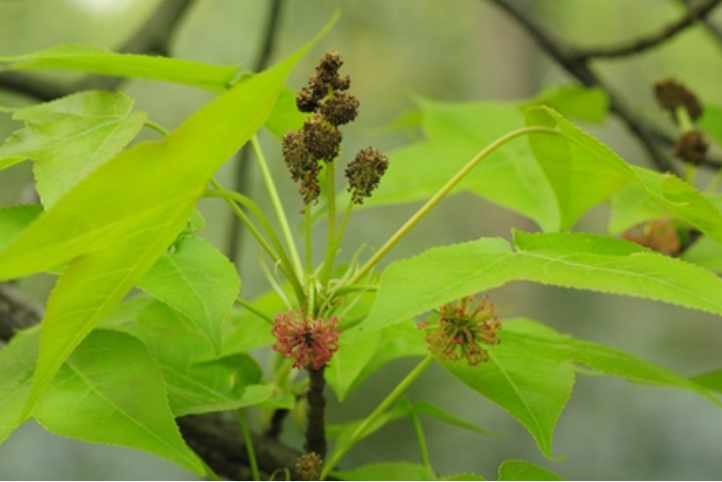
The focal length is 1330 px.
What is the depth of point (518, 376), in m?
0.252
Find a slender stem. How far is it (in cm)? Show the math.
Pixel: (441, 196)
Edge pixels: (348, 281), (541, 126)
Apparent span = sqrt((541 - 348)**2 + (281 - 126)**2) = 248 px
True span ~ 4.8 cm
Depth = focal length * true span / apparent span = 1330 * 4.8 / 248 = 25.7 cm
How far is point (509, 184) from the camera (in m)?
0.354
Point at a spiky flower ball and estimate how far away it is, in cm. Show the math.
Pixel: (463, 331)
Edge pixels: (428, 345), (497, 318)
Apparent span = sqrt((497 - 428)**2 + (345 - 318)**2) = 74 px
True span ~ 1.4 cm
Depth = focal length * true span / apparent span = 1330 * 1.4 / 74 = 25.2 cm
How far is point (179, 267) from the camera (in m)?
0.244
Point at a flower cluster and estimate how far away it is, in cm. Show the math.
Pixel: (320, 124)
Edge pixels: (303, 200), (337, 53)
Apparent span = sqrt((337 - 303)**2 + (200 - 53)**2) = 151 px
True span ~ 2.8 cm
Depth = focal length * true span / apparent span = 1330 * 2.8 / 151 = 24.7 cm
